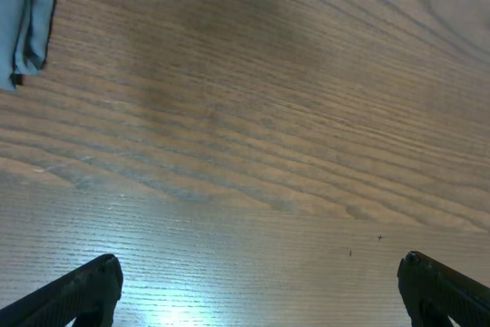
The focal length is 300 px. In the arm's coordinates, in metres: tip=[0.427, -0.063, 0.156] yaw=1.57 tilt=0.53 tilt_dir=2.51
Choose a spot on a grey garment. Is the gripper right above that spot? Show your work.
Grey garment: pixel (9, 23)
Where the gripper would land: (195, 196)
Offset right in the image ≈ -0.124 m
Offset up in the image ≈ 0.123 m
Image right, in the arm's axes = (cos(yaw), sin(yaw)) = (cos(1.57), sin(1.57)) = (0.001, 1.000)
Image up, in the arm's axes = (-sin(yaw), cos(yaw)) = (-1.000, 0.001)
Move = offset right × image right + offset up × image up = -0.124 × (0.001, 1.000) + 0.123 × (-1.000, 0.001) = (-0.123, -0.124) m
Target = tip + move = (0.427, -0.063) + (-0.123, -0.124) = (0.304, -0.187) m
Distance to move = √((-0.123)² + (-0.124)²) = 0.175 m
Lined up (within 0.02 m)? 0.175 ≥ 0.02, so no
